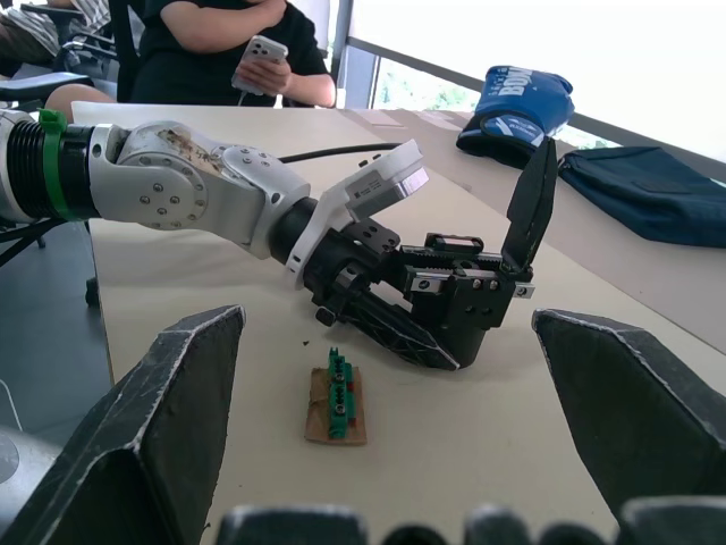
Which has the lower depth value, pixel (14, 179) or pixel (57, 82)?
Pixel (14, 179).

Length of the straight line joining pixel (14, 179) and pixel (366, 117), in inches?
24.5 in.

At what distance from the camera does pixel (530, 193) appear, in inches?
8.9 in.

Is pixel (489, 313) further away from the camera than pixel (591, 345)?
Yes.

